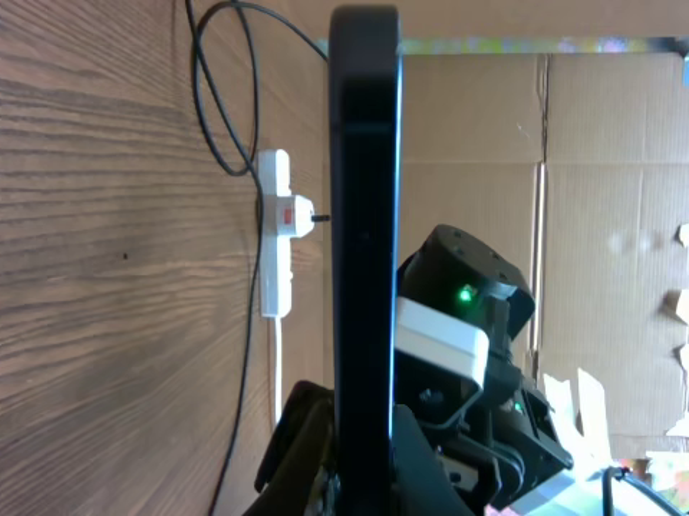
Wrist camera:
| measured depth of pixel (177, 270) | 37.8 cm |
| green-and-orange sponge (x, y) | no green-and-orange sponge in this image |
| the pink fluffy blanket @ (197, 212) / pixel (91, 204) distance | no pink fluffy blanket in this image |
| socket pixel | (274, 235) |
